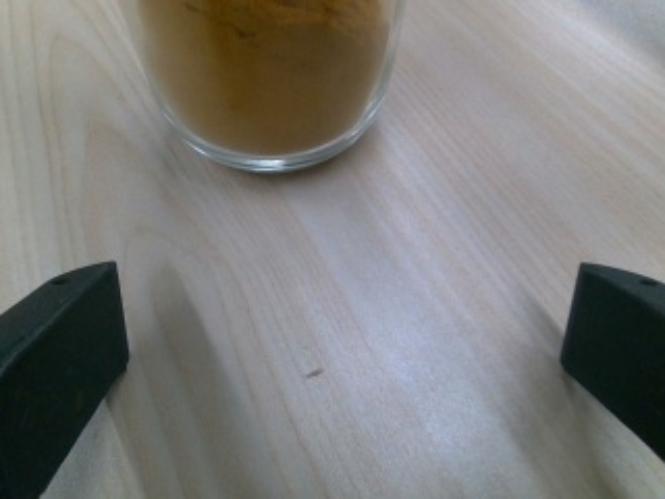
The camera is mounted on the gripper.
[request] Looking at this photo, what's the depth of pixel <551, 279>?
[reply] 14.2 cm
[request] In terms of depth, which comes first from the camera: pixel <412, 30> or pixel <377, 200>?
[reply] pixel <377, 200>
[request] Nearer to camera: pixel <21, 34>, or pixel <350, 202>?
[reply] pixel <350, 202>
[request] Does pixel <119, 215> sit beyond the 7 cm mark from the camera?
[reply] yes
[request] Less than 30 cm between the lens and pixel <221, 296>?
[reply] yes
